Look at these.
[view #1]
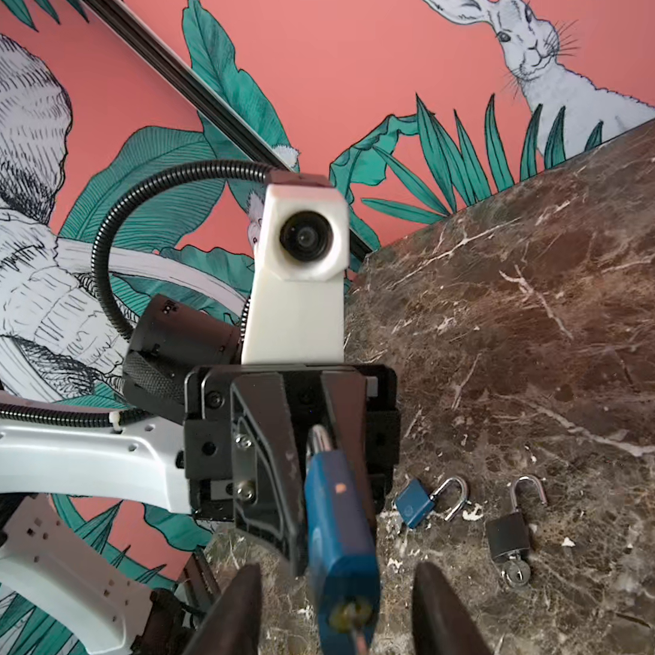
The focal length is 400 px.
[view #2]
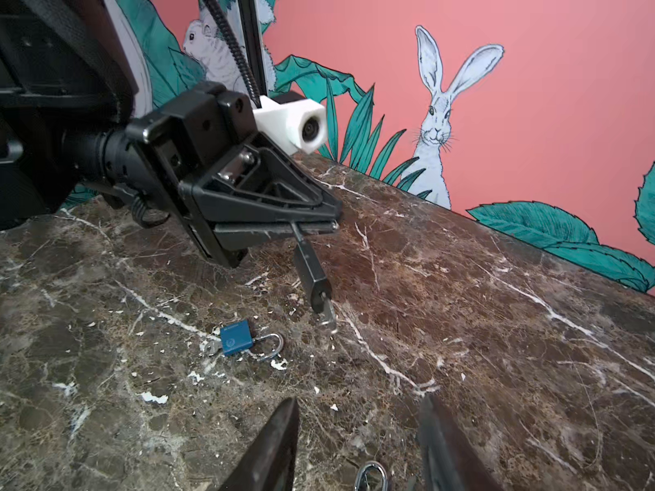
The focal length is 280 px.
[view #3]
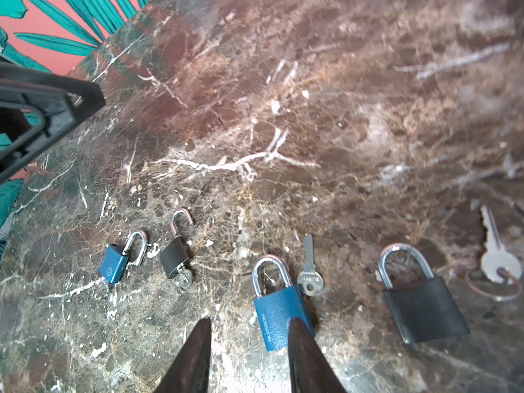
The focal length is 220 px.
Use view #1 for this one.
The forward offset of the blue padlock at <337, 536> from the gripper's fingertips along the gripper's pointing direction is 0.011 meters.
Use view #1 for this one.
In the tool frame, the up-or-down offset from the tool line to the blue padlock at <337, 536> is 0.002 meters up.
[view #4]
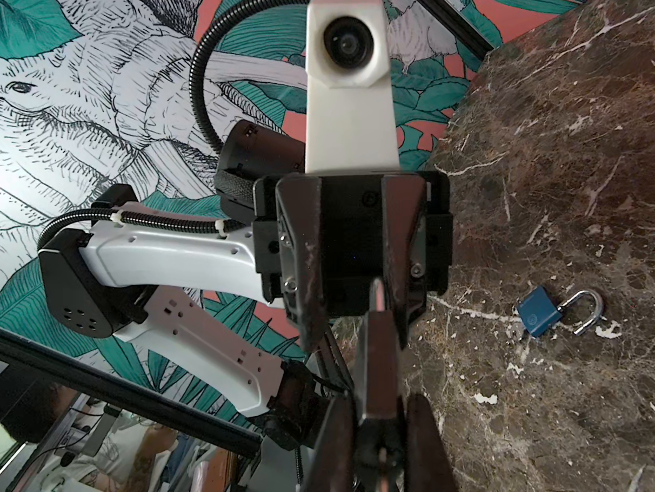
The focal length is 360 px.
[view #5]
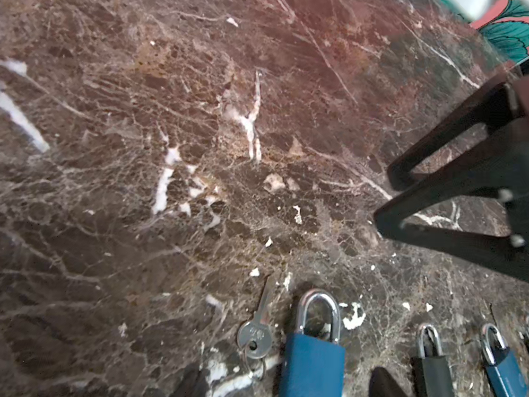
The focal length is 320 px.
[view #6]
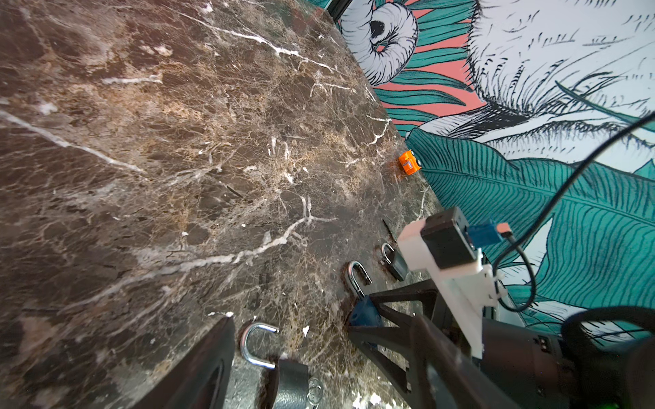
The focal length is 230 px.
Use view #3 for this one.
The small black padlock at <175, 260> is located 0.150 meters from the end effector's fingertips.
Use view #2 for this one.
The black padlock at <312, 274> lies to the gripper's left.
